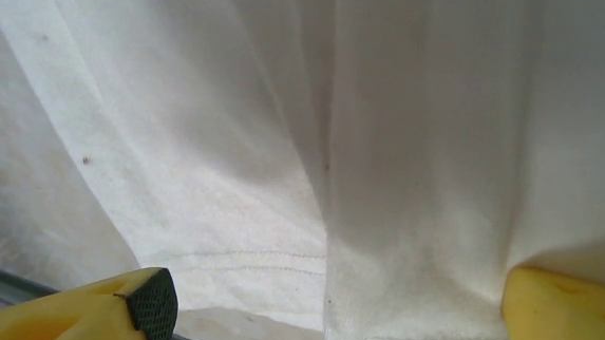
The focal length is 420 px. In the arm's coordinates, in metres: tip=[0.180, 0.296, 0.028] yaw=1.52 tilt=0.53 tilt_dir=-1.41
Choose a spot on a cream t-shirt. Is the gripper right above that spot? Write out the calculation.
Cream t-shirt: at (370, 62)
Spot straight below the gripper: (371, 241)
Offset right in the image ≈ -0.003 m
Offset up in the image ≈ 0.047 m
Image right, in the arm's axes = (cos(yaw), sin(yaw)) = (cos(1.52), sin(1.52)) = (0.051, 0.999)
Image up, in the arm's axes = (-sin(yaw), cos(yaw)) = (-0.999, 0.051)
Move = offset right * image right + offset up * image up = -0.003 * (0.051, 0.999) + 0.047 * (-0.999, 0.051) = (-0.047, -0.001) m
Target = tip + move = (0.180, 0.296) + (-0.047, -0.001) = (0.133, 0.295) m
Distance to move = sqrt((-0.047)^2 + (-0.001)^2) = 0.047 m
Lined up (within 0.02 m)? 0.047 >= 0.02, so no
